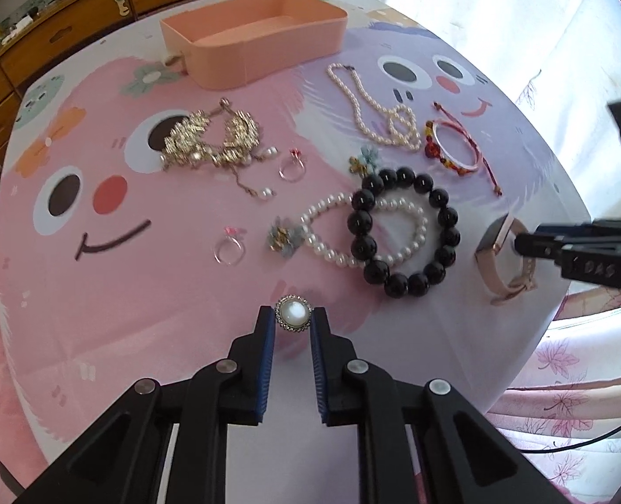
[INFO] nearer of point column 94, row 72 and point column 211, row 305: Point column 211, row 305
[INFO] spatial distance point column 94, row 72 to point column 211, row 305: 35.1 centimeters
[INFO] viewer distance to point column 432, row 39: 29.8 centimeters
[INFO] estimated depth of point column 373, row 299: 16.0 centimeters
[INFO] camera range to point column 215, row 375: 7.3 centimeters
